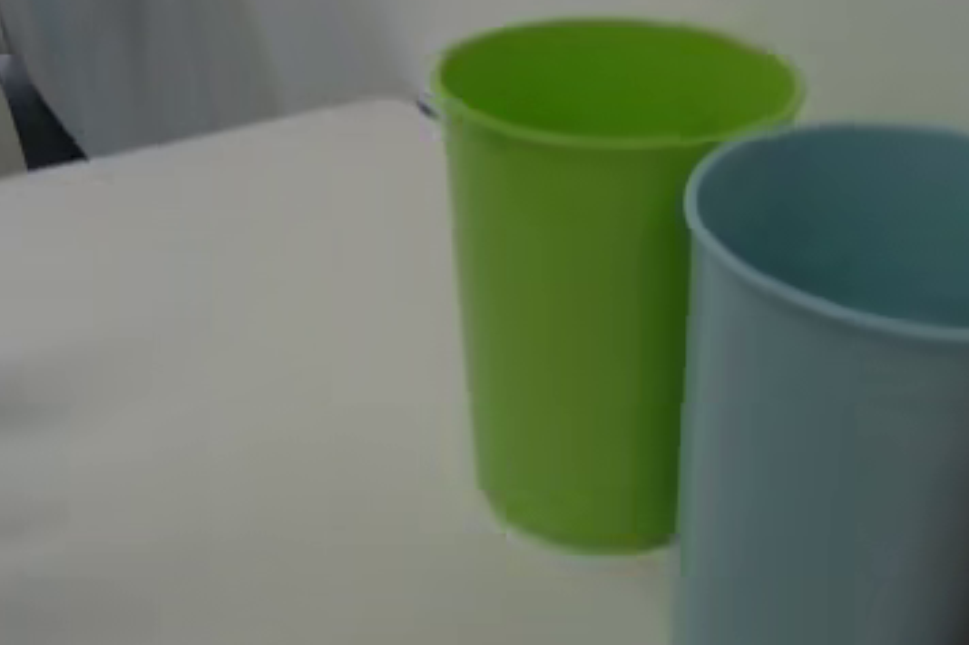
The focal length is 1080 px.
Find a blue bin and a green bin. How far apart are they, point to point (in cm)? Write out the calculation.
Blue bin: at (880, 382), depth ≈ 32.7 cm
Green bin: at (567, 175), depth ≈ 42.2 cm
Gap in the image plane ≈ 13.1 cm
Depth gap = 42.2 - 32.7 = 9.5 cm
Straight-line distance = √(gap in the image plane² + depth gap²) = √(13.1² + 9.5²) = 16.2 cm
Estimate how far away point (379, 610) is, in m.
0.51
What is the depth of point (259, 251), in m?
0.79
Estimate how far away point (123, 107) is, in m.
2.09
